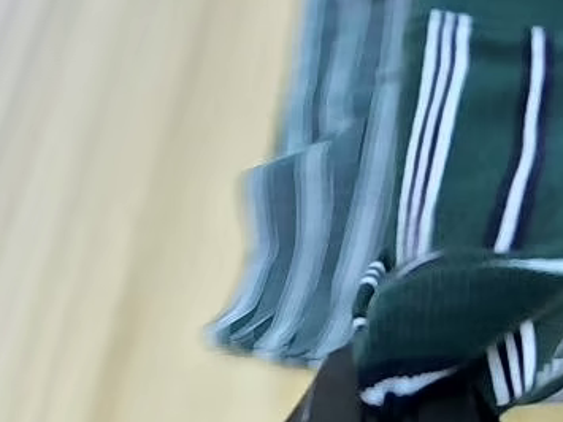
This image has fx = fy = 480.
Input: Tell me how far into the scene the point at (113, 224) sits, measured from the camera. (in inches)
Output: About 16.3 inches.
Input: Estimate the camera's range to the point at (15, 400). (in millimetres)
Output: About 398 millimetres.
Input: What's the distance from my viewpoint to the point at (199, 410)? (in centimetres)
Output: About 27.6 centimetres.
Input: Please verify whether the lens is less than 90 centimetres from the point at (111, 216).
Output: Yes.
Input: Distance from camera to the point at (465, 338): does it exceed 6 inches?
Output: No.
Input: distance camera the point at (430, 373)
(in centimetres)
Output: About 6.4 centimetres.
